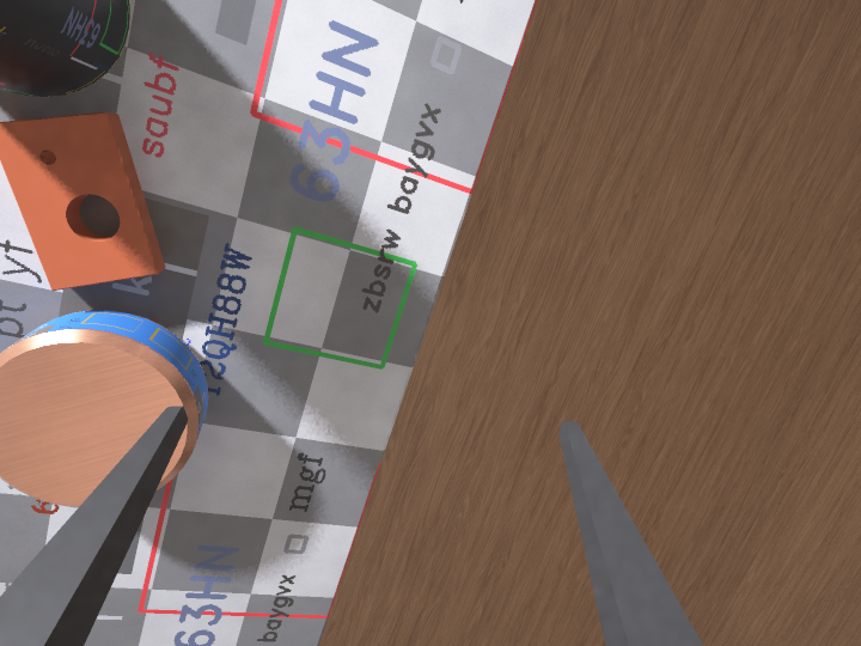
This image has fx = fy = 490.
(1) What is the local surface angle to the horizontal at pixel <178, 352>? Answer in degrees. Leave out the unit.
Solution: 90
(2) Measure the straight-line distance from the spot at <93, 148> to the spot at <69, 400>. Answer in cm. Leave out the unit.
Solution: 10
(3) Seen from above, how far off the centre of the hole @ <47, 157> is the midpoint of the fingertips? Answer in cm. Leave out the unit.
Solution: 12
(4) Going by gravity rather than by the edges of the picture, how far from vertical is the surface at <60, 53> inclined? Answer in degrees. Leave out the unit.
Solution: 0
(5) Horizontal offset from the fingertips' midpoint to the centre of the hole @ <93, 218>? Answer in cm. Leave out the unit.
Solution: 10
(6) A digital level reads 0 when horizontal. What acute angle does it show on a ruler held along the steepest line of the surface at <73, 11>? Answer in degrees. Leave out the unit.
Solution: 90
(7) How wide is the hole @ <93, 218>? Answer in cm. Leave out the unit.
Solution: 2
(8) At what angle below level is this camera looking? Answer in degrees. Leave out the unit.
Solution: 66
